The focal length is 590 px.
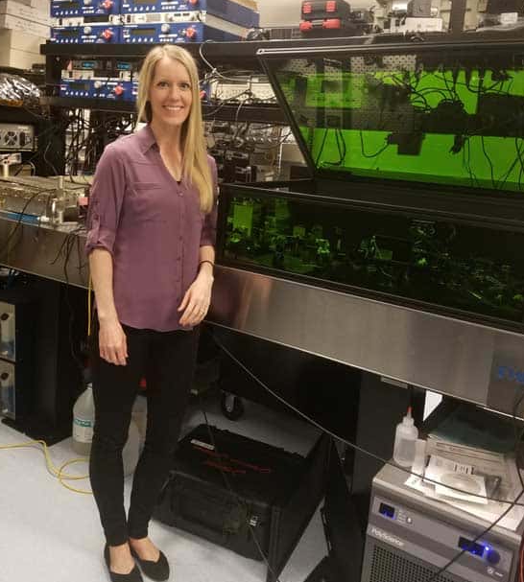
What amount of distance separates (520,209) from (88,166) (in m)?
2.11

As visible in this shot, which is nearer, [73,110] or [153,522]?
[153,522]

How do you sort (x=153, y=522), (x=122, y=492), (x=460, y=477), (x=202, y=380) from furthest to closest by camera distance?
(x=202, y=380) > (x=153, y=522) > (x=122, y=492) > (x=460, y=477)

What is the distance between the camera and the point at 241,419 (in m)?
2.72

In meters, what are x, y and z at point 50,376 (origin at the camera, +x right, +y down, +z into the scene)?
(-0.86, 0.35, 2.41)

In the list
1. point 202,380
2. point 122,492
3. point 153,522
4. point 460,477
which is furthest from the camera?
point 202,380

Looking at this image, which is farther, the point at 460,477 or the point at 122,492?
the point at 122,492

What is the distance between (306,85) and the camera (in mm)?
1658

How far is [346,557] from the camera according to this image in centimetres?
162

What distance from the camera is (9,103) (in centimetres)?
280

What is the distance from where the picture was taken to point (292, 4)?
378 cm

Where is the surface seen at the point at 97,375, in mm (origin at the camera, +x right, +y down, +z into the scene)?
(-420, 215, 1507)

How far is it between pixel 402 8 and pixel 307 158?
563 mm

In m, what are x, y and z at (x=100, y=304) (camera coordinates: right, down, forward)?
(-0.38, 0.03, 1.40)

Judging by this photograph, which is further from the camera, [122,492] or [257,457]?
[257,457]

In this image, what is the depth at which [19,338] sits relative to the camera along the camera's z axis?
7.77ft

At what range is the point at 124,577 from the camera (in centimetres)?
159

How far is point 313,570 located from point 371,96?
4.50 ft

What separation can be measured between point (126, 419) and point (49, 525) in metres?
0.59

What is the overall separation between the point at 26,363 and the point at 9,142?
3.75 feet

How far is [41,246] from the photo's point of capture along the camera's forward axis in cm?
214

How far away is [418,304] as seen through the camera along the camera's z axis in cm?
137

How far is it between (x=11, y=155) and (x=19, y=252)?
30.9 inches
